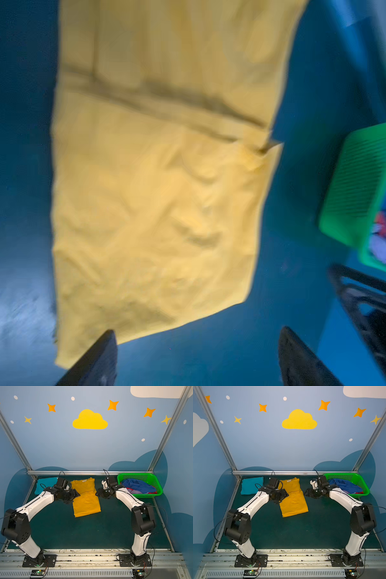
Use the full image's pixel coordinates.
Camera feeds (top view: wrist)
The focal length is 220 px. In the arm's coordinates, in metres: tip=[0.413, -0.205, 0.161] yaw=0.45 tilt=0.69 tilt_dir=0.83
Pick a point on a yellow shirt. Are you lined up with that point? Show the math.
Yellow shirt: pixel (160, 200)
Spot straight below the gripper: (111, 235)
Offset right in the picture ≈ 0.044 m
Offset up in the picture ≈ 0.024 m
Picture right, in the arm's axes = (cos(yaw), sin(yaw)) = (cos(0.45), sin(0.45)) = (0.900, 0.435)
Picture up, in the arm's axes = (-sin(yaw), cos(yaw)) = (-0.435, 0.900)
Move = offset right × picture right + offset up × picture up = 0.044 × (0.900, 0.435) + 0.024 × (-0.435, 0.900) = (0.029, 0.041) m
Target = tip + move = (0.413, -0.205) + (0.029, 0.041) = (0.442, -0.164) m
Distance to move = √(0.029² + 0.041²) = 0.050 m
Lined up (within 0.02 m)? 0.050 ≥ 0.02, so no
